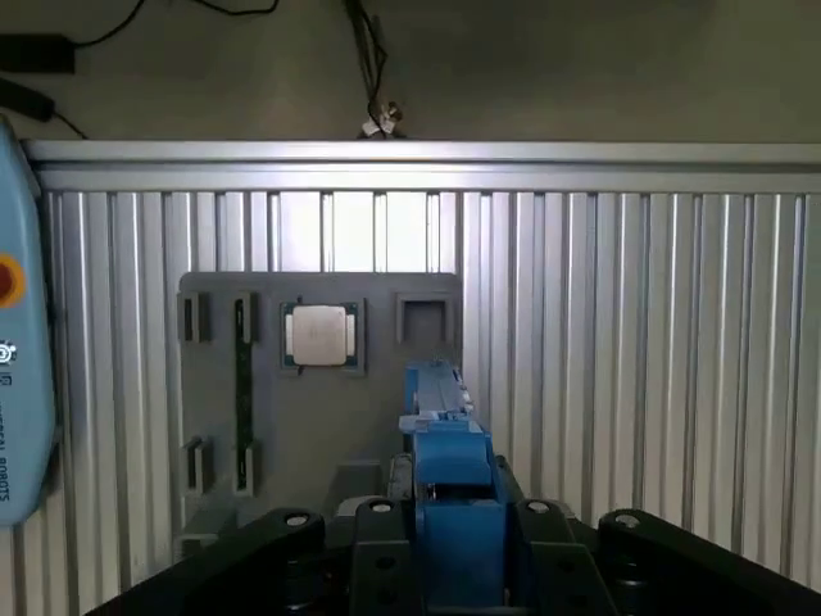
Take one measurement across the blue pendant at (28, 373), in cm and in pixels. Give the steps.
Real size ≈ 24.5 cm
Edge pixels: (28, 164), (28, 516)
Apparent size = 516 - 164 = 352 px
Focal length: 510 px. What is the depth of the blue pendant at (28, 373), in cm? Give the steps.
Distance from the camera = focal length × real size / apparent size = 510 × 24.5 / 352 = 35.5 cm
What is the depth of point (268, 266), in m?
0.375
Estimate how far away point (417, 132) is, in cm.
118.0
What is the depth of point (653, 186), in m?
0.377
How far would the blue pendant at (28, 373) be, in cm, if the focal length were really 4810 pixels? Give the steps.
Distance from the camera = focal length × real size / apparent size = 4810 × 24.5 / 352 = 334.8 cm
